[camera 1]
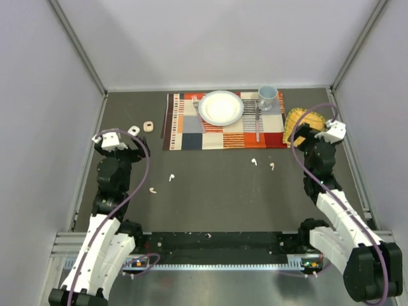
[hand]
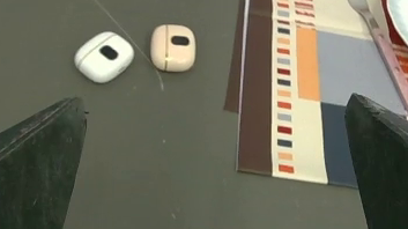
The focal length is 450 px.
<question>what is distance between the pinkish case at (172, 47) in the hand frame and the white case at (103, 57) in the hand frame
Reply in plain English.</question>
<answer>The segment joining the pinkish case at (172, 47) in the hand frame and the white case at (103, 57) in the hand frame has a length of 68 mm.</answer>
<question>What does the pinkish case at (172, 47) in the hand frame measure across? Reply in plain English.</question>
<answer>A grasp on the pinkish case at (172, 47) in the hand frame requires a jaw opening of about 45 mm.</answer>
